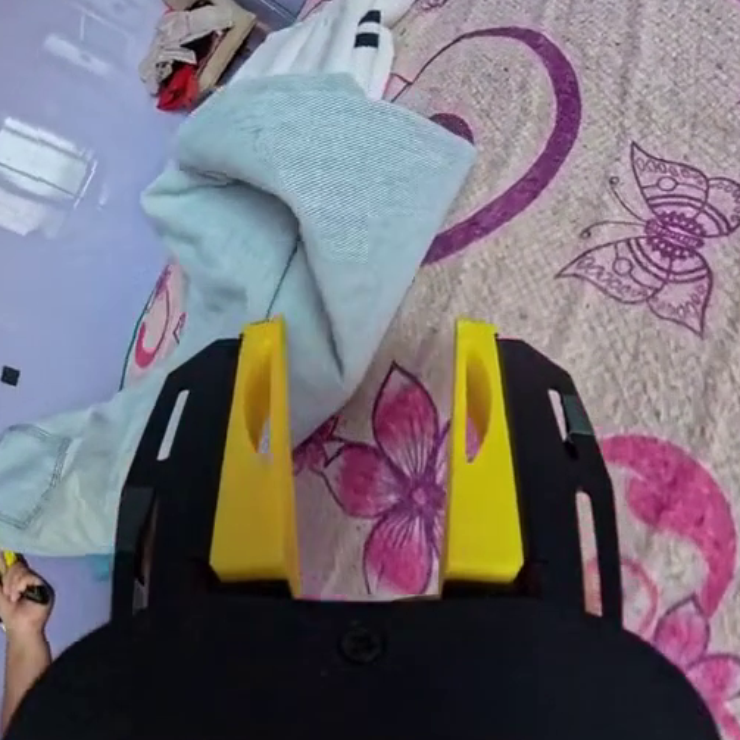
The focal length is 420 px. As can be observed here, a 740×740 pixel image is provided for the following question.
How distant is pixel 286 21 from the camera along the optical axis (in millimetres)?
1502

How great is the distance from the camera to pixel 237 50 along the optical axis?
1.586 metres

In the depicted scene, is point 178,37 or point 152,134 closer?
point 178,37

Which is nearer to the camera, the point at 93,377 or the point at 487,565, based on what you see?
the point at 487,565

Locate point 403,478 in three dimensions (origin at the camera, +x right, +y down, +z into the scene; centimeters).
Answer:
(1.8, 5.7, 21.6)

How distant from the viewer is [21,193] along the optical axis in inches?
62.36

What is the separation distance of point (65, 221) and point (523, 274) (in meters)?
2.446

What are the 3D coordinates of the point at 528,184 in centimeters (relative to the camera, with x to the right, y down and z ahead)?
(8.6, -9.7, 19.9)

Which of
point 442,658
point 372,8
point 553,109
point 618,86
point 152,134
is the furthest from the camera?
point 152,134

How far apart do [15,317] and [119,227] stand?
0.790 m

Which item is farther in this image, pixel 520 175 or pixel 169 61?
pixel 169 61

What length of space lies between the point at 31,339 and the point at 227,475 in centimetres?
261.2

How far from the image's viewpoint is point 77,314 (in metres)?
1.999

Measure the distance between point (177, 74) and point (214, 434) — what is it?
7.144 feet

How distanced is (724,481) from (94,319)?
260.8 centimetres

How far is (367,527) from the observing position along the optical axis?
0.225m

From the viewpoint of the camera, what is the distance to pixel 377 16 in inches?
11.30

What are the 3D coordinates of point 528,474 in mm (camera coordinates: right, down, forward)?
(30, 20, 76)

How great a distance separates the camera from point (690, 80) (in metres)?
0.136

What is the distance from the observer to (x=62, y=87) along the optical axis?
1477mm

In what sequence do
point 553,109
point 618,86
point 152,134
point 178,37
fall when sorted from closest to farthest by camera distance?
point 618,86 < point 553,109 < point 178,37 < point 152,134

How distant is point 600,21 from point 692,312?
190 mm

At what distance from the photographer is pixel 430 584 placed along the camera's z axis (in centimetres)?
18.5
